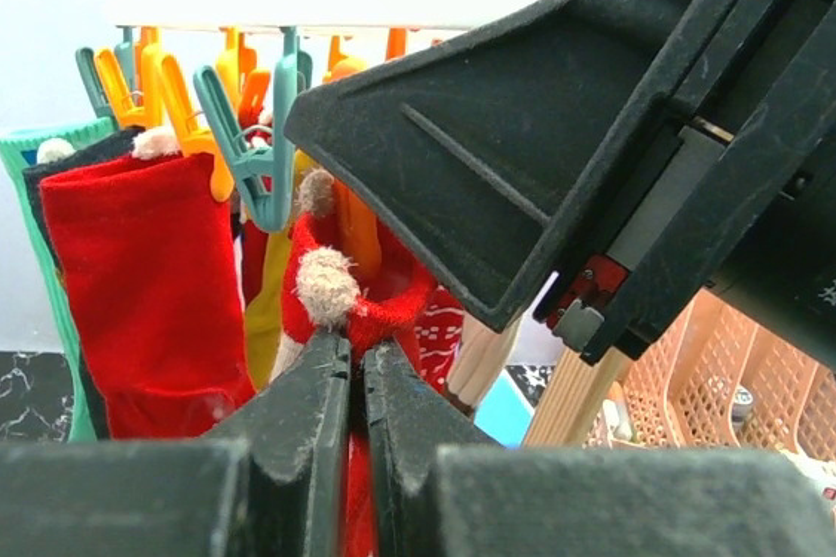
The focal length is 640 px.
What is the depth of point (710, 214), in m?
0.102
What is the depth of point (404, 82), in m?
0.142
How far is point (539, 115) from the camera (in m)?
0.126
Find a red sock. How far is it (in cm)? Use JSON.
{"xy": [135, 217], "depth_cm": 22.6}
